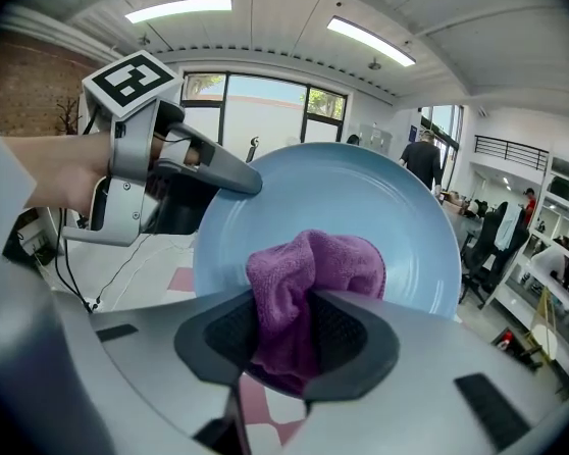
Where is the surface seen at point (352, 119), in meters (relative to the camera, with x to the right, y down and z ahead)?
(1.433, -2.257, 2.625)

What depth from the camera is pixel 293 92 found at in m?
2.46

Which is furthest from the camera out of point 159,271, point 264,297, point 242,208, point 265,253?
point 159,271

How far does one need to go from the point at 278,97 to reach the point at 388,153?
2587mm

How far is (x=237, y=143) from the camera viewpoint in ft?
9.21

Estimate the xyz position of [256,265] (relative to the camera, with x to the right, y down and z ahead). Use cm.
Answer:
(-1.7, 2.4, 9.4)

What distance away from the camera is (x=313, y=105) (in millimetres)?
2644

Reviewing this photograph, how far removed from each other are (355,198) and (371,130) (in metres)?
3.33

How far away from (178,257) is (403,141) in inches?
183.48

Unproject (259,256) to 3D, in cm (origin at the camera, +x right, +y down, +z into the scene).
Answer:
(-1.6, 1.9, 10.1)

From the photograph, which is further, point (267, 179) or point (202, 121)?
point (202, 121)

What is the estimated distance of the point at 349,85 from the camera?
7.372 feet

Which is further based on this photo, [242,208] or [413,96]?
[413,96]

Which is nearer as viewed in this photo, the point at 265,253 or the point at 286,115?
the point at 265,253

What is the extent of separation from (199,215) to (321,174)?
14.8 centimetres

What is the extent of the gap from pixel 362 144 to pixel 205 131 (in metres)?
3.17

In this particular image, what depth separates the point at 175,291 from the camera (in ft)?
0.84

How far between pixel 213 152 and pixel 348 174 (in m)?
0.15

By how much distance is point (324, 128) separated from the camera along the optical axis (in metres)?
2.90

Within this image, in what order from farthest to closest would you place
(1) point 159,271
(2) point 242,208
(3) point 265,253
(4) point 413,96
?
1. (4) point 413,96
2. (1) point 159,271
3. (2) point 242,208
4. (3) point 265,253

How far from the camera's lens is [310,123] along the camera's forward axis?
2.83 m

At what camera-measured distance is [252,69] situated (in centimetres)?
203.1

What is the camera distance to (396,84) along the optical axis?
190.9cm
